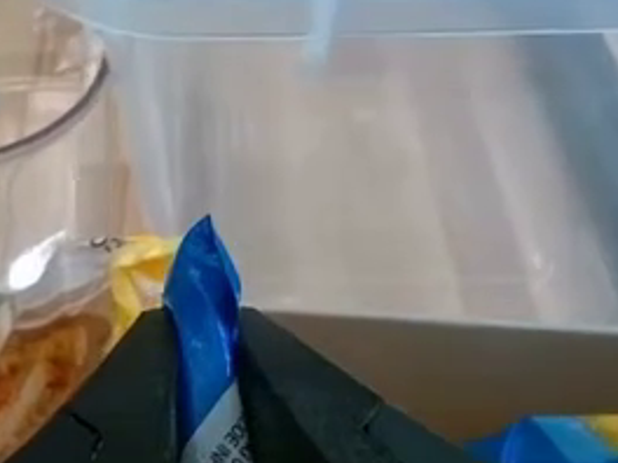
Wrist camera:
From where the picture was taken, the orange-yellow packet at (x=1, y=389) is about 11.7 cm away.
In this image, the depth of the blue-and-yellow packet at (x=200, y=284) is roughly 10.0 cm.
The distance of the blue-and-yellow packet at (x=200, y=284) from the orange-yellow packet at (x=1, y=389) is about 4.4 cm.
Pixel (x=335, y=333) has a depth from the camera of 15.8 cm.
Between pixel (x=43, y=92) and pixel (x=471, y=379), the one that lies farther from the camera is pixel (x=43, y=92).
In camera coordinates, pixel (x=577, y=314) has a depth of 26.1 cm.
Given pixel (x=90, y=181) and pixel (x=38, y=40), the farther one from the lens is pixel (x=38, y=40).
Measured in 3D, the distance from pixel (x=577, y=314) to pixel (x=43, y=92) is 21.1 cm.
